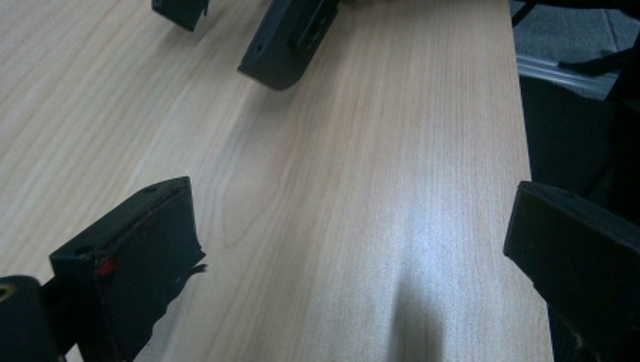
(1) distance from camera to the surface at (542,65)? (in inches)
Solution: 39.3 in
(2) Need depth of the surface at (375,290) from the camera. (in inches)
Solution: 4.9 in
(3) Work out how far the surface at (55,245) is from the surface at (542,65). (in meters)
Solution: 1.239 m
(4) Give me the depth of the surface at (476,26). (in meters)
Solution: 0.215 m
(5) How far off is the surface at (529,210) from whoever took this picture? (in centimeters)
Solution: 8.3 cm
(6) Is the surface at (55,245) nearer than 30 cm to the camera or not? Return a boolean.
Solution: true
